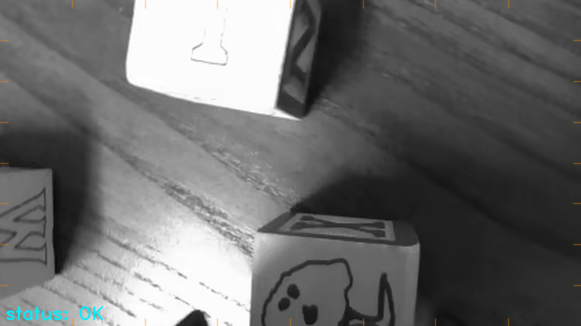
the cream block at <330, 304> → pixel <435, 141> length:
4.8 cm.
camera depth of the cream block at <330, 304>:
7.9 cm.
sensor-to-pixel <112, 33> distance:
11.9 cm.
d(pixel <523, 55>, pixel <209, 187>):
8.1 cm.
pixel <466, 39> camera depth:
10.2 cm.
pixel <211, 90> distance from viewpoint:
8.3 cm.
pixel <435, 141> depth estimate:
10.4 cm.
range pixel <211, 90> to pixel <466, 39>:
6.0 cm.
